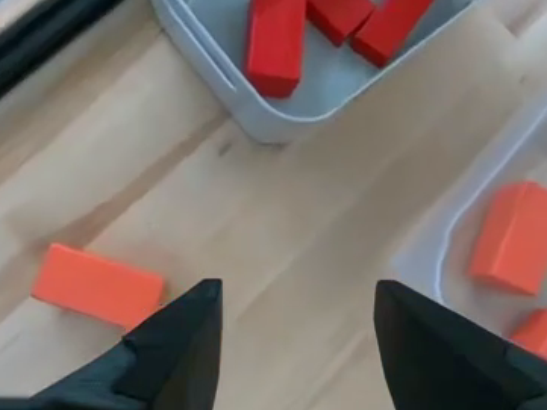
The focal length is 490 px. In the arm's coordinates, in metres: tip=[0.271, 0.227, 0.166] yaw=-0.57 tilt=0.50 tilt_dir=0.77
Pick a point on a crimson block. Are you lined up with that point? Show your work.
Crimson block: pixel (278, 11)
Going straight down, the gripper lands at: (243, 295)
Gap right in the image ≈ 0.016 m
Gap up in the image ≈ 0.157 m
Image right, in the arm's axes = (cos(yaw), sin(yaw)) = (cos(-0.57), sin(-0.57)) = (0.842, -0.540)
Image up, in the arm's axes = (-sin(yaw), cos(yaw)) = (0.540, 0.842)
Move = gap right * image right + gap up * image up = 0.016 * (0.842, -0.540) + 0.157 * (0.540, 0.842) = (0.098, 0.124) m
Goal = tip + move = (0.271, 0.227) + (0.098, 0.124) = (0.369, 0.351) m
Distance to move = sqrt(0.098^2 + 0.124^2) = 0.158 m
Lined up (within 0.02 m)? 0.158 >= 0.02, so no
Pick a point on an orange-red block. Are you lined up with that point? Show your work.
Orange-red block: pixel (85, 283)
Going straight down, the gripper lands at: (243, 295)
Gap right in the image ≈ -0.083 m
Gap up in the image ≈ 0.006 m
Image right, in the arm's axes = (cos(yaw), sin(yaw)) = (cos(-0.57), sin(-0.57)) = (0.842, -0.540)
Image up, in the arm's axes = (-sin(yaw), cos(yaw)) = (0.540, 0.842)
Move = gap right * image right + gap up * image up = -0.083 * (0.842, -0.540) + 0.006 * (0.540, 0.842) = (-0.067, 0.050) m
Goal = tip + move = (0.271, 0.227) + (-0.067, 0.050) = (0.204, 0.277) m
Distance to move = sqrt((-0.067)^2 + 0.050^2) = 0.084 m
Lined up (within 0.02 m)? 0.084 >= 0.02, so no
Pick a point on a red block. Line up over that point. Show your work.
Red block: pixel (378, 40)
Going straight down, the gripper lands at: (243, 295)
Gap right in the image ≈ 0.079 m
Gap up in the image ≈ 0.151 m
Image right, in the arm's axes = (cos(yaw), sin(yaw)) = (cos(-0.57), sin(-0.57)) = (0.842, -0.540)
Image up, in the arm's axes = (-sin(yaw), cos(yaw)) = (0.540, 0.842)
Move = gap right * image right + gap up * image up = 0.079 * (0.842, -0.540) + 0.151 * (0.540, 0.842) = (0.148, 0.084) m
Goal = tip + move = (0.271, 0.227) + (0.148, 0.084) = (0.419, 0.311) m
Distance to move = sqrt(0.148^2 + 0.084^2) = 0.170 m
Already lined up (within 0.02 m)? 0.170 >= 0.02, so no
